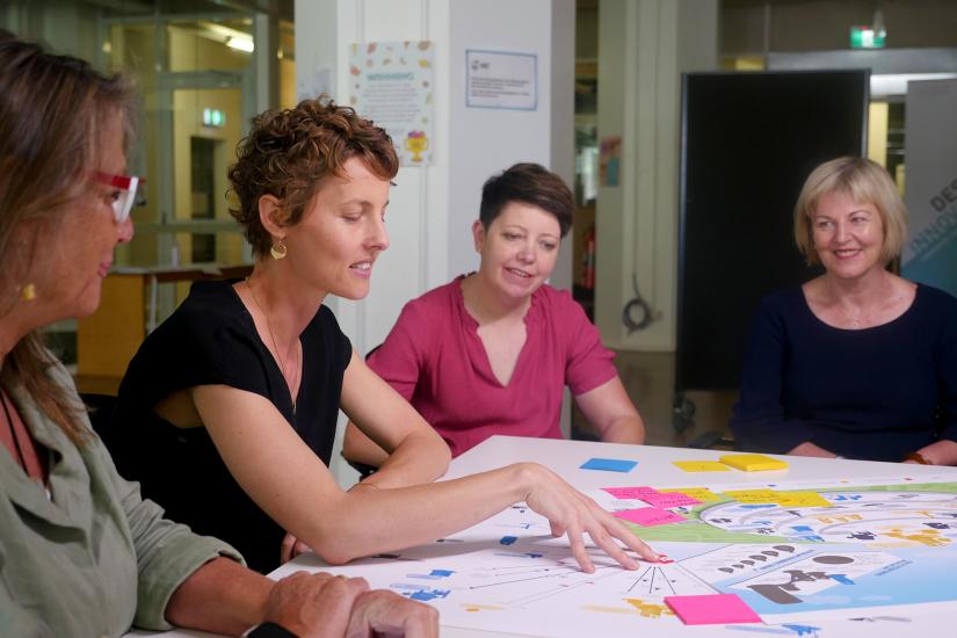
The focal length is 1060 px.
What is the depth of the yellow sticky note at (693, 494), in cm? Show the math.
Opposite edges: (661, 489), (713, 501)
True size ≈ 10.4 cm
Size in pixels = sqrt((713 - 661)^2 + (501 - 489)^2) = 53 px
Depth = focal length * true size / size in pixels = 1060 * 10.4 / 53 = 208.0 cm
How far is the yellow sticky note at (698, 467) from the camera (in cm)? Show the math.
Opposite edges: (675, 466), (725, 466)
True size ≈ 11.2 cm
Size in pixels = 725 - 675 = 50 px
Depth = focal length * true size / size in pixels = 1060 * 11.2 / 50 = 237.4 cm
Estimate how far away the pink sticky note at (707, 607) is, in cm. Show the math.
Opposite edges: (664, 599), (761, 621)
True size ≈ 13.3 cm
Size in pixels = sqrt((761 - 664)^2 + (621 - 599)^2) = 99 px
Depth = focal length * true size / size in pixels = 1060 * 13.3 / 99 = 142.4 cm
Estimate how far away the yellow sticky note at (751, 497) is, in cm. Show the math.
Opposite edges: (726, 494), (776, 493)
True size ≈ 9.7 cm
Size in pixels = sqrt((776 - 726)^2 + (494 - 493)^2) = 50 px
Depth = focal length * true size / size in pixels = 1060 * 9.7 / 50 = 205.6 cm
